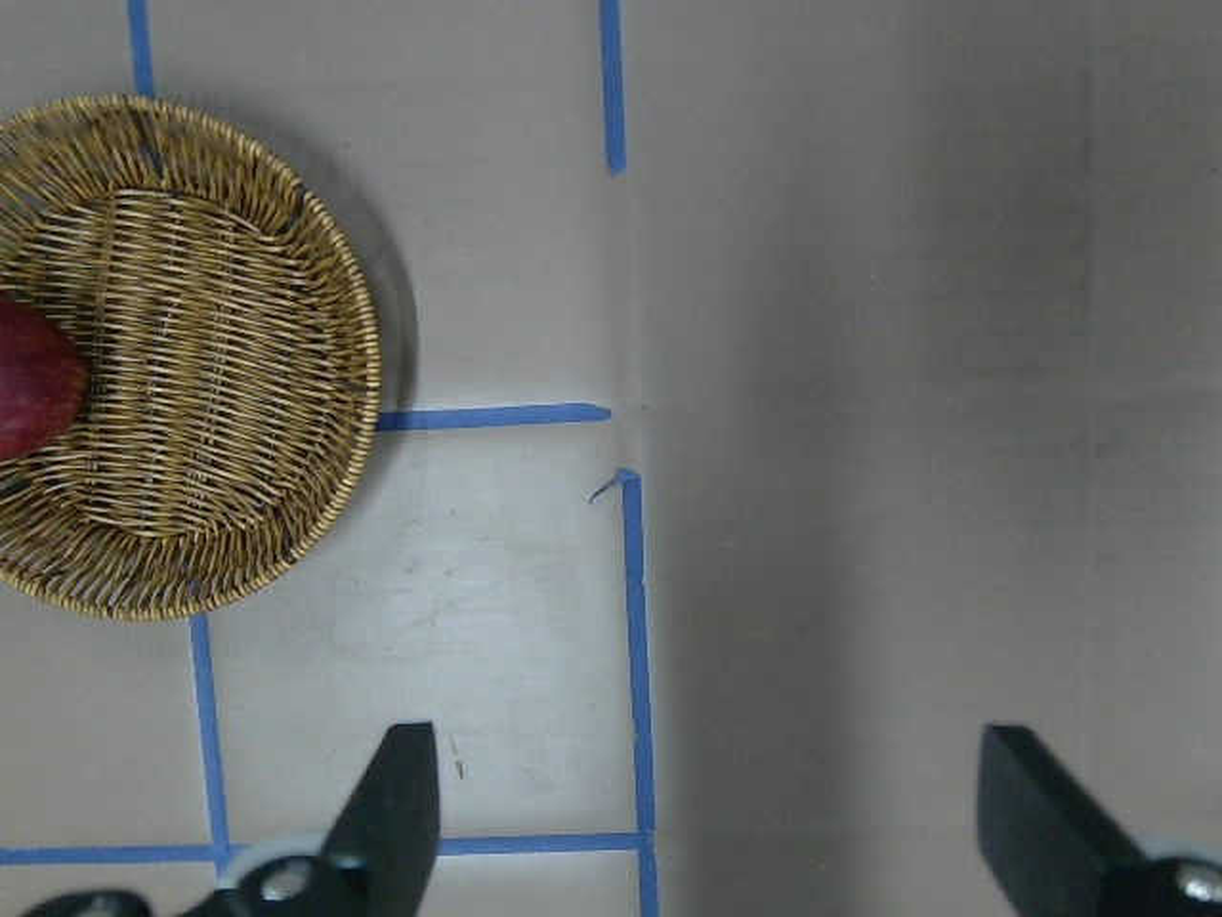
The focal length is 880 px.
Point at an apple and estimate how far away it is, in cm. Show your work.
Location: (44, 373)
Opposite edges: (43, 318), (43, 446)
Size in pixels = 446 - 318 = 128 px
Physical size: about 6.0 cm
Depth = focal length * physical size / size in pixels = 880 * 6.0 / 128 = 41.2 cm
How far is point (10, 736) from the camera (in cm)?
47.9
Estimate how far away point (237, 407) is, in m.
0.451
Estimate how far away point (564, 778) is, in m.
0.477
